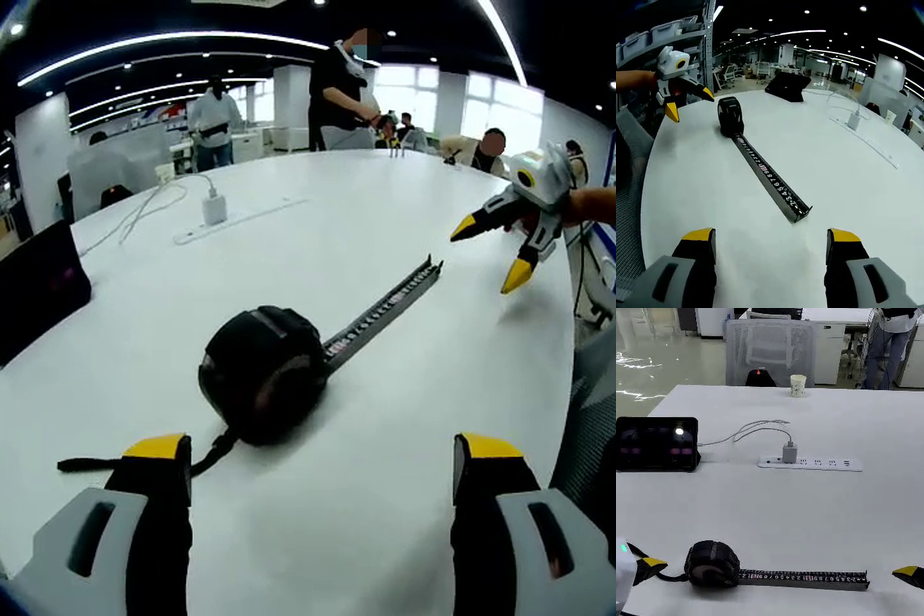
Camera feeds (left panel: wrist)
Distance of the case at (263, 371) from the lens in cm? No need to be exact.
Answer: 14 cm
Next: depth of pixel (465, 208) minus depth of pixel (131, 307). [cm] No need to be exact.
Answer: 32 cm
is pixel (348, 236) closer than 22 cm to the camera
Answer: no
